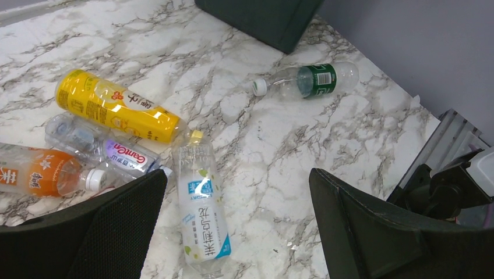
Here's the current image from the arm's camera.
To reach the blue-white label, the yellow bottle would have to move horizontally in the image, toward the right.
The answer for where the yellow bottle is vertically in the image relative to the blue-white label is up.
